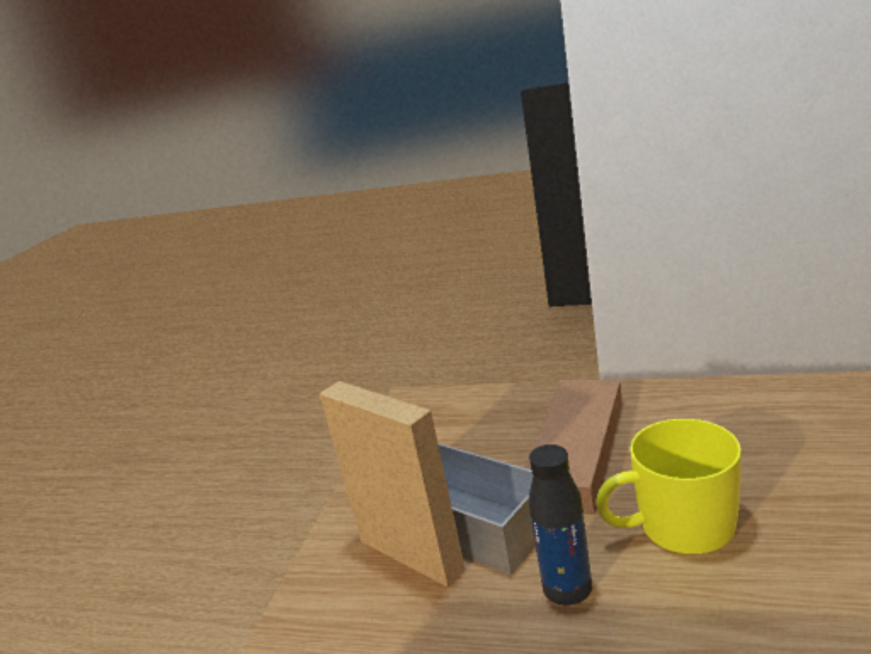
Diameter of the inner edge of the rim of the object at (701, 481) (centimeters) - 8.7 centimetres
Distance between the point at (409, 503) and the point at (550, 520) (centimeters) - 12.8 centimetres
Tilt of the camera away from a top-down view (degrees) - 66°
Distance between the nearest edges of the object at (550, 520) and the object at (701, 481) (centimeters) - 3.3 centimetres
